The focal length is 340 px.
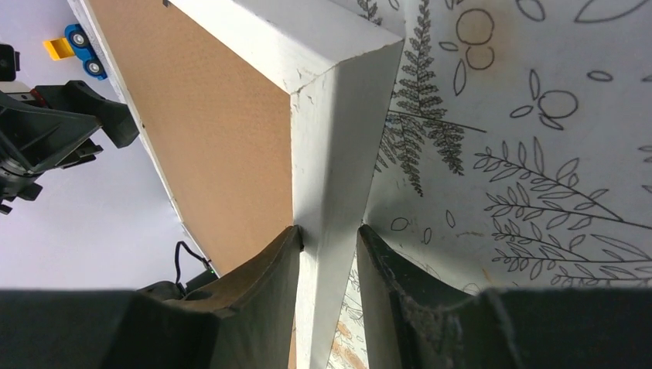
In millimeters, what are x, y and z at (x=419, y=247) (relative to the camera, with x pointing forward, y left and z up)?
(127, -36, -24)

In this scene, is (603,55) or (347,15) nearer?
(603,55)

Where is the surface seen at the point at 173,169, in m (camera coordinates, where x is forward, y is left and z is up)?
(0.405, 0.184, 0.018)

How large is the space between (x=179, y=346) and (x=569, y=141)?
0.08 metres

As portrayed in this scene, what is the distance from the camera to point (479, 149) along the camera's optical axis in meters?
0.09

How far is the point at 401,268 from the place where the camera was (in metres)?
0.09

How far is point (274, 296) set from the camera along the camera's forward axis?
85 mm

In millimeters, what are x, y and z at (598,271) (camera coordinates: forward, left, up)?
(77, -64, -21)

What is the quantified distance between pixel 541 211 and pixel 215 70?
170 mm

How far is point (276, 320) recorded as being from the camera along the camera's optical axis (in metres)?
0.09

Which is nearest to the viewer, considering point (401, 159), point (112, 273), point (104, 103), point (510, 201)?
point (510, 201)

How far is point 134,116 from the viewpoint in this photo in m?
0.43

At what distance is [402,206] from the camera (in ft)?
0.41

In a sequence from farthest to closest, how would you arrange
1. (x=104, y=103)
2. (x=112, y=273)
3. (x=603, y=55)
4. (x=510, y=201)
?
1. (x=112, y=273)
2. (x=104, y=103)
3. (x=510, y=201)
4. (x=603, y=55)

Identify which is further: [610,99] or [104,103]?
[104,103]

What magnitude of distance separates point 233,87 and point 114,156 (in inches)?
27.18

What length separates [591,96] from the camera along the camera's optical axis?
2.48 inches

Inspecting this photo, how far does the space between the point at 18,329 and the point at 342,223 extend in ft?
0.36

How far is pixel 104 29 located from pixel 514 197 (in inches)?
15.35

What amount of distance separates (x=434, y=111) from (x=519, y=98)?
23mm

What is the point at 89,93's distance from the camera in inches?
16.95

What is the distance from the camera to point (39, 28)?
1.946 ft

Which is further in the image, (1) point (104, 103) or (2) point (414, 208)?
(1) point (104, 103)
